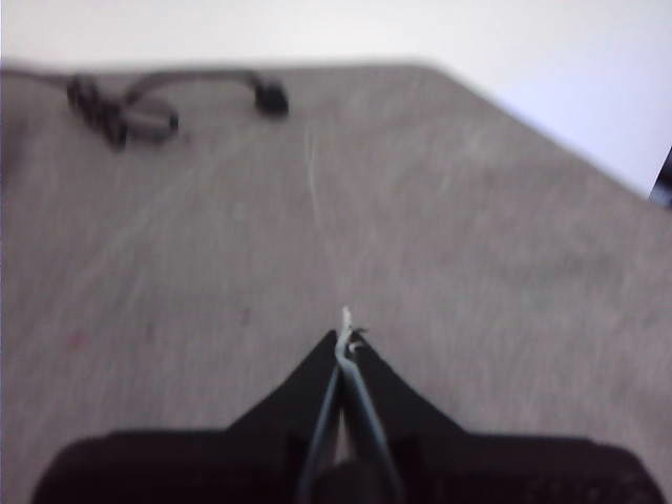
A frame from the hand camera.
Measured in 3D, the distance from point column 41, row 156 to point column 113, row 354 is 0.259 m.
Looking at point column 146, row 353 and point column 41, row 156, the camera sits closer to point column 146, row 353.
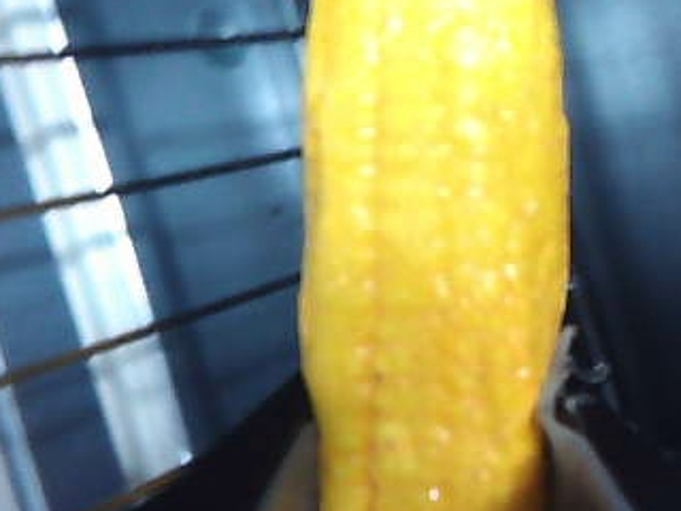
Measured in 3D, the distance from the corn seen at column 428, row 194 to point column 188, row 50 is 0.168 m.
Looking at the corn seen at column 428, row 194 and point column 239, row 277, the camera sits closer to the corn seen at column 428, row 194.
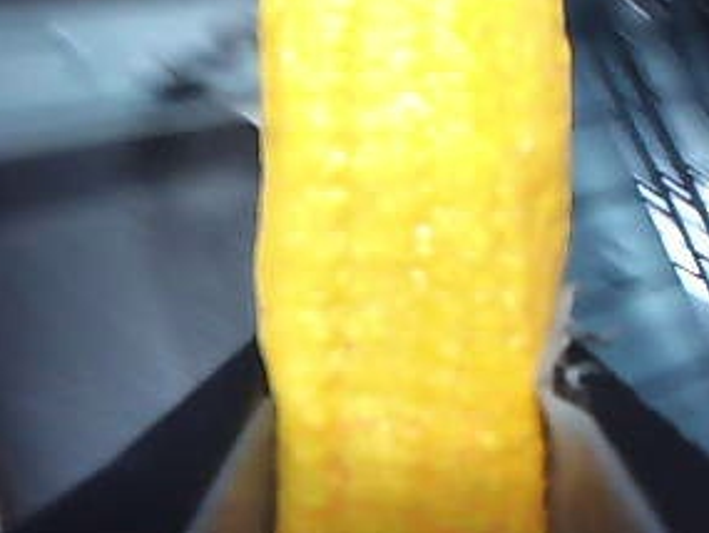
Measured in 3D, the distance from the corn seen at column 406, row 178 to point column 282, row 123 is 0.014 m.
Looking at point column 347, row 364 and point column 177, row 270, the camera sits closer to point column 347, row 364.
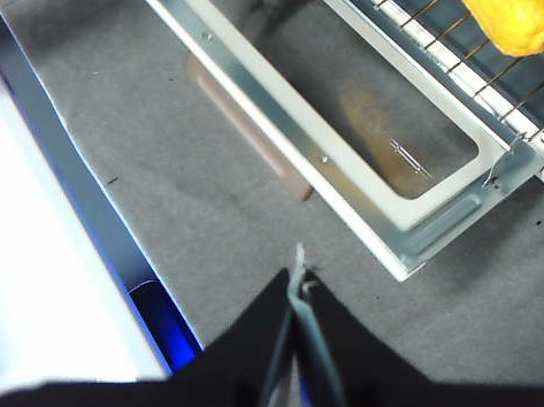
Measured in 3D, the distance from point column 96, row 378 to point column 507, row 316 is 0.296 m.
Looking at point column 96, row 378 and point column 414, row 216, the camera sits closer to point column 414, row 216.
